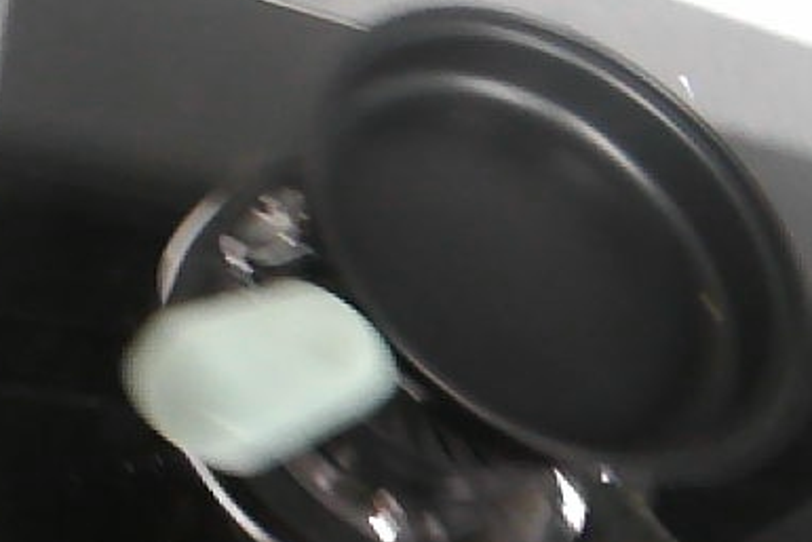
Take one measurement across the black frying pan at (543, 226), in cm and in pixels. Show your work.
Physical span ~ 15.6 cm
Opposite edges: (329, 95), (801, 401)
Span in the image = sqrt((801 - 329)**2 + (401 - 95)**2) = 563 px
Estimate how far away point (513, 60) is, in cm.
33.7
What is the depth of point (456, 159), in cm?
32.4
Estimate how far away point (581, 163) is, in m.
0.343
